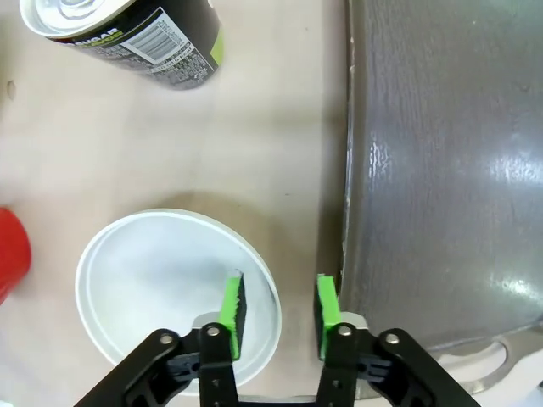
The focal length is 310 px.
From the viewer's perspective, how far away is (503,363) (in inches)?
8.04

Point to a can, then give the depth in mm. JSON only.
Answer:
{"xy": [145, 38], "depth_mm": 77}

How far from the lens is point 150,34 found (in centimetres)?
7.7

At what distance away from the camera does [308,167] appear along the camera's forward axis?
0.587 ft

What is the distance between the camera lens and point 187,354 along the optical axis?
9.0cm

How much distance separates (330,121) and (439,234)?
10.6 cm

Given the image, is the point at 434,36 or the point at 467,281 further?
the point at 467,281

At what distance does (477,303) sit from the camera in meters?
0.20

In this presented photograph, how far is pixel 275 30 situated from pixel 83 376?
0.31m

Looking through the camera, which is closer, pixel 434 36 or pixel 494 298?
pixel 434 36

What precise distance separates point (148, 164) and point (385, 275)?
0.17 m

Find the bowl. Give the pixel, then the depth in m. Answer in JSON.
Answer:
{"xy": [162, 271], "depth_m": 0.188}

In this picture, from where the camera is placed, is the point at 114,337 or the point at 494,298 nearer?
the point at 114,337

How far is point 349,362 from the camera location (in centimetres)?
8.4

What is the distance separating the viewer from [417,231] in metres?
0.19

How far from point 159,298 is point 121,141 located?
0.11m

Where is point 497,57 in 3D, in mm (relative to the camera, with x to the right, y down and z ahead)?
(161, -112, 162)

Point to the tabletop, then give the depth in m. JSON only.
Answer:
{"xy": [170, 144], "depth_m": 0.172}

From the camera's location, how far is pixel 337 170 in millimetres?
180

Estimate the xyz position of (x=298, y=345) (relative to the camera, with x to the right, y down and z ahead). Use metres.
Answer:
(0.016, 0.097, 0.207)
